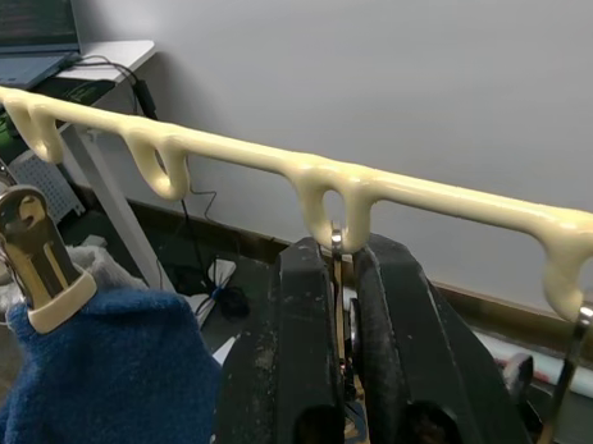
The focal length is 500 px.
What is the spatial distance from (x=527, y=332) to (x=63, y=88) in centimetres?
100.9

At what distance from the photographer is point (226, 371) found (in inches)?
2.61

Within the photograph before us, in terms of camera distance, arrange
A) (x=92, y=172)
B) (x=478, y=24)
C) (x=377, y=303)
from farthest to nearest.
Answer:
(x=92, y=172) > (x=478, y=24) > (x=377, y=303)

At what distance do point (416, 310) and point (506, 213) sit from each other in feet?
0.079

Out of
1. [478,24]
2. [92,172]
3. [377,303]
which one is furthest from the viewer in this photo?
[92,172]

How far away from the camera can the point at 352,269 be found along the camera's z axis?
0.090 meters

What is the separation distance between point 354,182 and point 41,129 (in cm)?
8.1

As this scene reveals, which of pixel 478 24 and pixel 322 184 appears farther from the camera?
pixel 478 24

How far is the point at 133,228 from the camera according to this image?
1.069m

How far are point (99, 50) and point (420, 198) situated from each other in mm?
1062

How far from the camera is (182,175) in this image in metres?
0.105

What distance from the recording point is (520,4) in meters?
0.620

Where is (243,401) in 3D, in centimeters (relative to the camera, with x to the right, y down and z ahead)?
(-0.6, 2.2, 6.2)

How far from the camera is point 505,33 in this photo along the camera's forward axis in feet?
2.145

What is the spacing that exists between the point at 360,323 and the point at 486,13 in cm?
68.5

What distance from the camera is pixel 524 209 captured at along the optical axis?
0.263ft

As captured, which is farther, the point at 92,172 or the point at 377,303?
the point at 92,172

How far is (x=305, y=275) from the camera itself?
0.080m

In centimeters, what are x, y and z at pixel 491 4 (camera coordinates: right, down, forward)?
(25.5, -28.6, 63.9)

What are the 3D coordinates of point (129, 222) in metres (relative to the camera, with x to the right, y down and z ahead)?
(-0.353, -0.002, 1.057)

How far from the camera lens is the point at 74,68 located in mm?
947

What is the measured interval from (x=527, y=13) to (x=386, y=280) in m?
0.673

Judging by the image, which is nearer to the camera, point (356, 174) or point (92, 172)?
point (356, 174)
